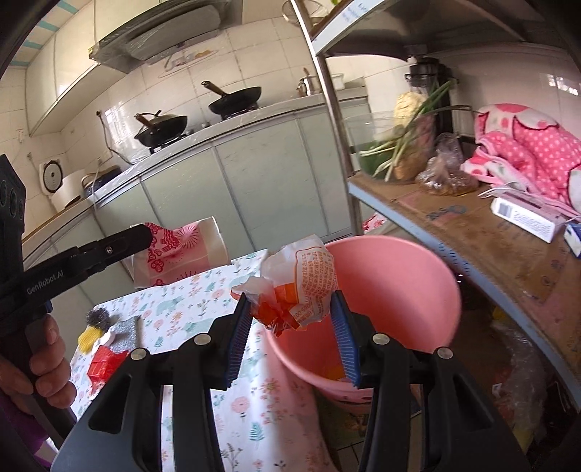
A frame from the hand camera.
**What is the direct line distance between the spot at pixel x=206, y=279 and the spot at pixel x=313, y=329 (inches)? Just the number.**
8.5

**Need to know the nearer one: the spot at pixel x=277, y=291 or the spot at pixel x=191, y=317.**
spot at pixel x=277, y=291

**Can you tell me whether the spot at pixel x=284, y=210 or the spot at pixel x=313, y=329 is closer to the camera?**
spot at pixel x=313, y=329

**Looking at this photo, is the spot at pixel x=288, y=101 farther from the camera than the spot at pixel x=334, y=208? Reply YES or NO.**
NO

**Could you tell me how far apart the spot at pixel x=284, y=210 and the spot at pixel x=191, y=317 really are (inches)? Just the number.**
32.2

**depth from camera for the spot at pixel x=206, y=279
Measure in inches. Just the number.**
15.7

